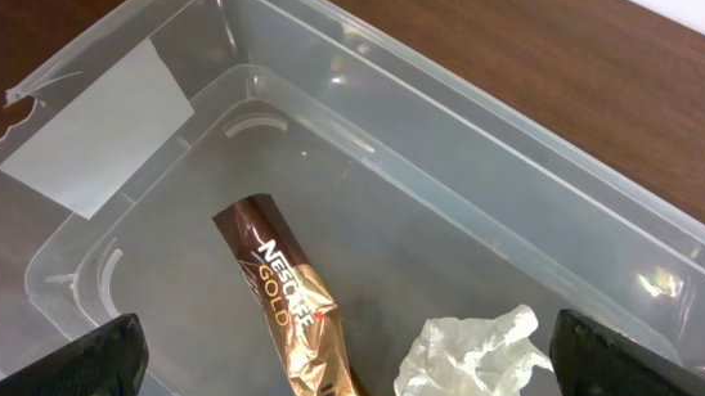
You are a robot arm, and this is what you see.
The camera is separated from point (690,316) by 19.5 cm.
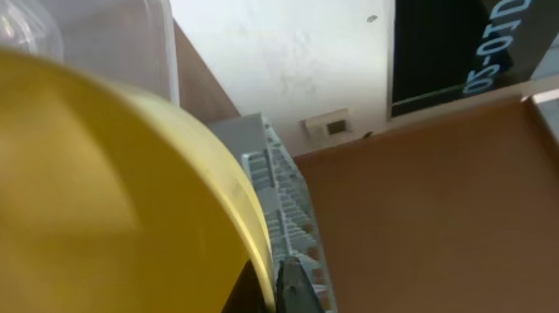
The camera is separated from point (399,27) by 86.0 cm.
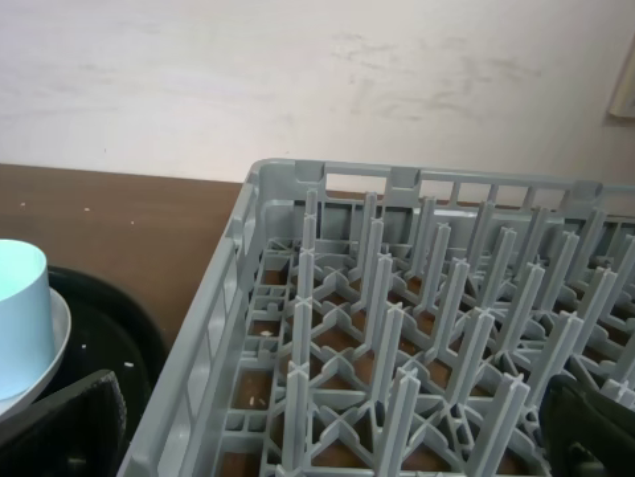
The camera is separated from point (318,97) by 57.1 cm.
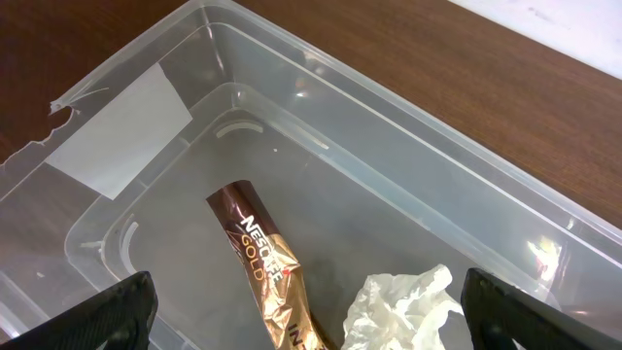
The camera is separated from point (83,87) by 16.6 cm.
